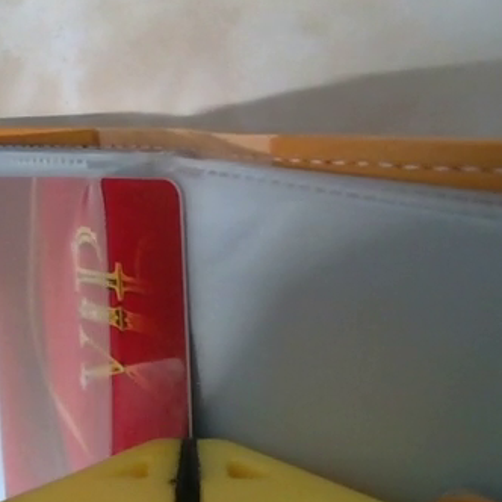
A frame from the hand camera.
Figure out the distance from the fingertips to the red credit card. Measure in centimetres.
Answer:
The gap between the jaw tips and the red credit card is about 4.1 centimetres.
